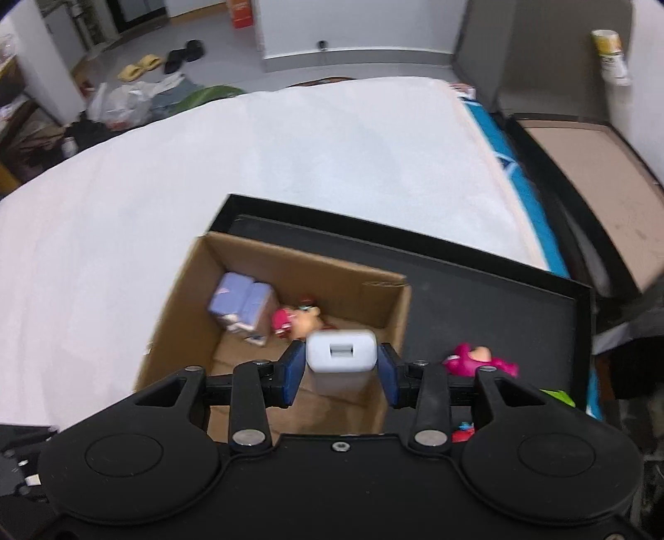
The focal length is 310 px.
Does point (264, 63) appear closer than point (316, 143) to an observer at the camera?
No

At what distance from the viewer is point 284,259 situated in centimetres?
21.3

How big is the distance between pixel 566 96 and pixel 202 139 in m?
0.720

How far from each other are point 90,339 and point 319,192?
326mm

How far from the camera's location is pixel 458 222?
32.5 cm

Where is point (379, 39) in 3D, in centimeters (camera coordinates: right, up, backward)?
(17.6, 108.3, -111.8)

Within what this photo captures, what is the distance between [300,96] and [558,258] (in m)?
0.430

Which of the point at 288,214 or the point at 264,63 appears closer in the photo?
the point at 288,214

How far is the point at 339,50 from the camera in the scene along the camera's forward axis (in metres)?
1.144

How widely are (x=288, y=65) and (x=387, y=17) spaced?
0.510 m

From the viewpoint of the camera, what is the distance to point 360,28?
1.059 m

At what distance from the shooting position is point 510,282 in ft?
0.967

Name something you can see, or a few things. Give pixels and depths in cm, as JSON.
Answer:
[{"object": "black tray", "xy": [498, 299], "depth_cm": 28.9}]

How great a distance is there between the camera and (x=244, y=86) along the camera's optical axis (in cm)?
114.0

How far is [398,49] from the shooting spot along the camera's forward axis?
1169 mm

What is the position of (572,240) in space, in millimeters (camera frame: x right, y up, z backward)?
(341, 50, -363)

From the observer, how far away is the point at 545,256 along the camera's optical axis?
309mm

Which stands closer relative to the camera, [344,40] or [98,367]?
[98,367]
